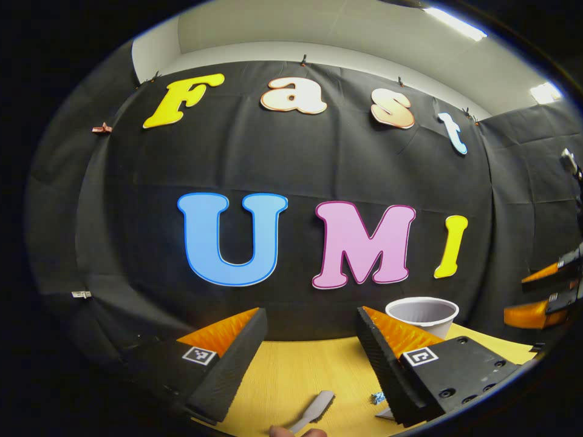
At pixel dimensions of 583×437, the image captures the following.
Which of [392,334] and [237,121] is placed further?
[237,121]

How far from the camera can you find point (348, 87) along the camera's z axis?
0.55m

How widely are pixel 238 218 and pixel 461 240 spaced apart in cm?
81.7

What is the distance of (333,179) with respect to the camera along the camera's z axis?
1.786 ft

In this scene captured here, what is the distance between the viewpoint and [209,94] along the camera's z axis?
517 mm

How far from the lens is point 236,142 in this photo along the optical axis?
521mm

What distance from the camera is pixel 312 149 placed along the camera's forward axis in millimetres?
539

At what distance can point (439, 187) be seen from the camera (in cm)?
54.3

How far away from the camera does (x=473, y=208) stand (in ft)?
1.75

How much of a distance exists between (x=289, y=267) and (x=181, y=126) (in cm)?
63.2

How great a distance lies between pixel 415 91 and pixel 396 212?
643mm

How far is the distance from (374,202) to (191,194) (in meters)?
0.54

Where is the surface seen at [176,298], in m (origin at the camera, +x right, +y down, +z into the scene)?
(-0.398, 0.299, 0.522)

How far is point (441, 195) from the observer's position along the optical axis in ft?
1.78

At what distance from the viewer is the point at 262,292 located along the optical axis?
54.9 cm

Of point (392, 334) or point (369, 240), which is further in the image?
point (369, 240)

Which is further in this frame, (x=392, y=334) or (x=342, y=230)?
(x=342, y=230)

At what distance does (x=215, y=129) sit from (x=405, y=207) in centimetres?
66.5

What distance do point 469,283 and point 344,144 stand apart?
2.883 ft

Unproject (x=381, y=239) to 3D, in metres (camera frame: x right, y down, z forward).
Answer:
(0.278, 0.074, 0.551)

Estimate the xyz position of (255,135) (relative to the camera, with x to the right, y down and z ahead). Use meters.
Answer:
(-0.114, -0.283, 0.529)
